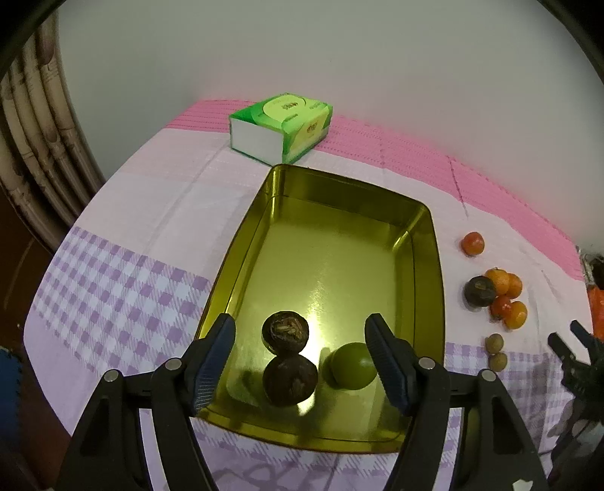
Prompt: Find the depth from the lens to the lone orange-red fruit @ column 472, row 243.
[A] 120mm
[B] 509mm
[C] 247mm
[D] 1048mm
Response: C

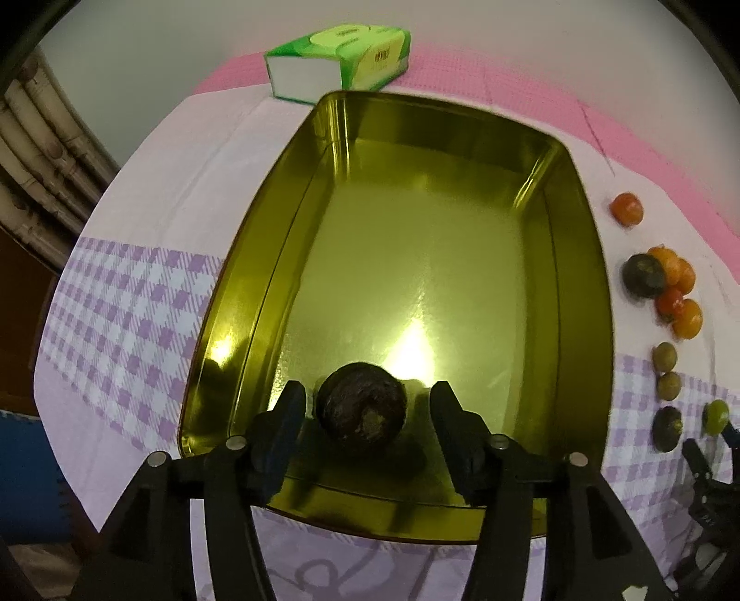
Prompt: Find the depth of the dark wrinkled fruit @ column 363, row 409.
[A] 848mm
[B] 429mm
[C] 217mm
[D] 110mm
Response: D

